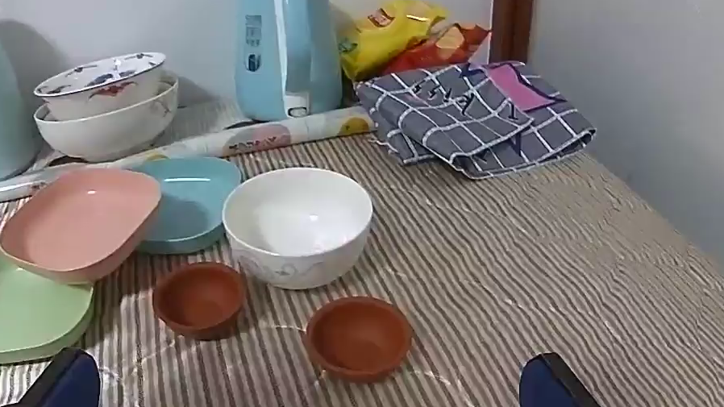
<question>Going by the photo, to move the pink plate at (87, 220) to where the white bowl at (297, 227) is, would you go right or left?</question>
<answer>right</answer>
<question>Based on the image, is the white bowl at (297, 227) less than 5 centimeters across? Yes or no?</question>
<answer>No.</answer>
